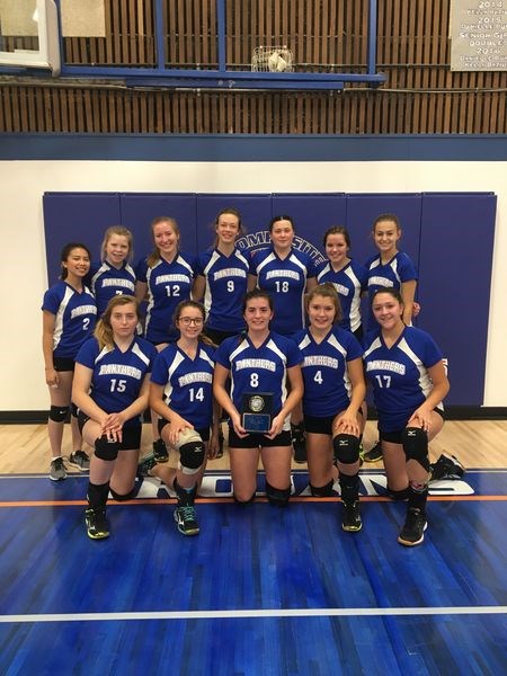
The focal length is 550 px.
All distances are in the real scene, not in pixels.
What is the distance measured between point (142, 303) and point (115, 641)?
8.98 feet

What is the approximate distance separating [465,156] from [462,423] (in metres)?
2.52

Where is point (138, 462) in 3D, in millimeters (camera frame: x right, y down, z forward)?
(-794, 856, 3768)

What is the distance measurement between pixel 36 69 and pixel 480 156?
385cm

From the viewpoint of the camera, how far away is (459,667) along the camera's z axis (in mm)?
2139

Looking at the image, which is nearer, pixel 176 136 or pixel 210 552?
pixel 210 552

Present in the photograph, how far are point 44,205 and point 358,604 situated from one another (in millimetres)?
4143

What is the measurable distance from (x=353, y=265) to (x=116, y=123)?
2664 millimetres

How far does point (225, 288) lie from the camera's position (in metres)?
4.27

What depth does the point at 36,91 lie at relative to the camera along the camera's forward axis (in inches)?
198

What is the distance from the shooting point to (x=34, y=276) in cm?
514

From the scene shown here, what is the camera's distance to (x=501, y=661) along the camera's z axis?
2168mm

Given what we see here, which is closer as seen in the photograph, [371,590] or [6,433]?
[371,590]

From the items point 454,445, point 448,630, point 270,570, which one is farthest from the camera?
point 454,445

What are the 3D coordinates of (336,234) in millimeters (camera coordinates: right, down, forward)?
(608, -756, 4020)

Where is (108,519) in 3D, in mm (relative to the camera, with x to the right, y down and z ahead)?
(-882, 1109, 3338)

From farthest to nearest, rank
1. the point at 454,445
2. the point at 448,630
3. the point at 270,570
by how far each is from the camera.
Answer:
the point at 454,445
the point at 270,570
the point at 448,630

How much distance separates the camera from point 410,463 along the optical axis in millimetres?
3066

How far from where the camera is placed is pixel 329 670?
2.12m

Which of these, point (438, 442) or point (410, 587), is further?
point (438, 442)

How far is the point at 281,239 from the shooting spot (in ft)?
13.2

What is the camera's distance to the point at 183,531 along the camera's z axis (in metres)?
3.16

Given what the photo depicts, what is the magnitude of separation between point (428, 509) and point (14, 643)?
2419 mm
